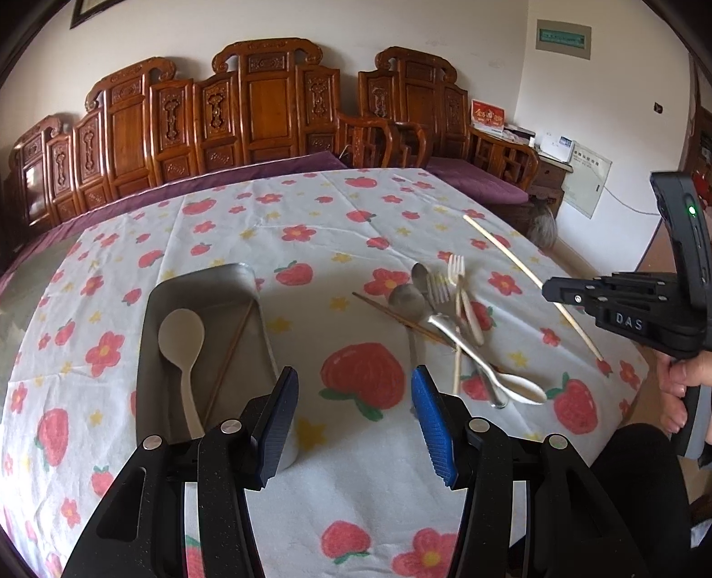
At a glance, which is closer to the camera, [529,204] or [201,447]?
[201,447]

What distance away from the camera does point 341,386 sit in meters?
0.244

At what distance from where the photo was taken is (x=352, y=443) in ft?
0.664

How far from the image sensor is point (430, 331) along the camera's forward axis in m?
0.297

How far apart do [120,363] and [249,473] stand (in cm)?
29.6

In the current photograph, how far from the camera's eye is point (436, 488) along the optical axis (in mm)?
173

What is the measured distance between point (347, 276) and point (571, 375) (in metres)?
0.322

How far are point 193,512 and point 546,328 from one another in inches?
17.56

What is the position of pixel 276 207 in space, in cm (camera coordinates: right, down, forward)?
(-15.6, -16.2, 51.7)

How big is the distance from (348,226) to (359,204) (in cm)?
10.1

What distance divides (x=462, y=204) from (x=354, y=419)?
555 mm

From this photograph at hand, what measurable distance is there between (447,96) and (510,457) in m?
1.773

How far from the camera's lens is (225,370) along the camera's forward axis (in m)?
0.244

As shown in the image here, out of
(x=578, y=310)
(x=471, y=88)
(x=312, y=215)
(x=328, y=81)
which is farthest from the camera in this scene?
(x=471, y=88)

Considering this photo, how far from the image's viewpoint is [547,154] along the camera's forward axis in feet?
4.365

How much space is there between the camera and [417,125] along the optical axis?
2.744ft

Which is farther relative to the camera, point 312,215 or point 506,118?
point 506,118

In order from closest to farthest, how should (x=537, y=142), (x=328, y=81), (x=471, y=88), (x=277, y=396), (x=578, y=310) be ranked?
1. (x=277, y=396)
2. (x=578, y=310)
3. (x=328, y=81)
4. (x=471, y=88)
5. (x=537, y=142)

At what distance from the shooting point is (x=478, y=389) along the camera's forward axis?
24.6 cm

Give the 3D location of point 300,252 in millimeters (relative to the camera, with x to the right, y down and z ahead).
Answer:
(-82, -54, 401)

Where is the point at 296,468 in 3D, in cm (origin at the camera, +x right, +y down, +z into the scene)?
(-4.7, 14.0, 18.2)

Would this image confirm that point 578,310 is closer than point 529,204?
Yes

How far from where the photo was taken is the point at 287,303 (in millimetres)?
321
